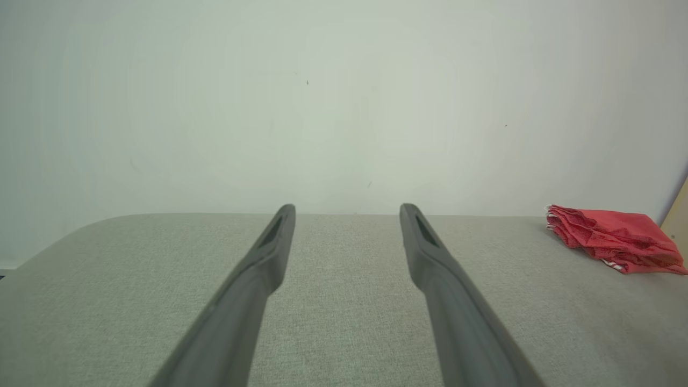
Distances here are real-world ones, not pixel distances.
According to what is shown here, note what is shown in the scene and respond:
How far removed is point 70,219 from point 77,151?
185 millimetres

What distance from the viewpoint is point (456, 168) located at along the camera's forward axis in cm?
68.0

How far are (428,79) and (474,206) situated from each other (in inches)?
14.50

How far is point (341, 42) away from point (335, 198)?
0.357 m

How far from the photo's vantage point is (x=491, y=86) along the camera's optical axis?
62.1 cm

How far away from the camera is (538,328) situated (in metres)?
0.264

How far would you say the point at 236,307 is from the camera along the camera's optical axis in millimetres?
65

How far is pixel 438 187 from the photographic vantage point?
69.2cm

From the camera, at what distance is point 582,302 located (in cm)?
30.4

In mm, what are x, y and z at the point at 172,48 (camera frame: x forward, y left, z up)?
(524, 343, 283)

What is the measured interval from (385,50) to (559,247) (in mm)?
508

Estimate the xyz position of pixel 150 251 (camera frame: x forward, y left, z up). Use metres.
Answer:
(0.333, 0.245, -0.084)

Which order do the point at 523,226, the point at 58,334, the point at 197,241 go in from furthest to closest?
the point at 523,226 → the point at 197,241 → the point at 58,334

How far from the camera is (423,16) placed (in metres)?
0.552

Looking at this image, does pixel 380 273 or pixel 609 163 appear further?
pixel 609 163

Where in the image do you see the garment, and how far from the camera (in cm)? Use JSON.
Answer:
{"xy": [613, 238], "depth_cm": 39.1}

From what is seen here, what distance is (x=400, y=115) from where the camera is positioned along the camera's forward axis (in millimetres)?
621

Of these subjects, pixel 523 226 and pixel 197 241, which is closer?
pixel 197 241
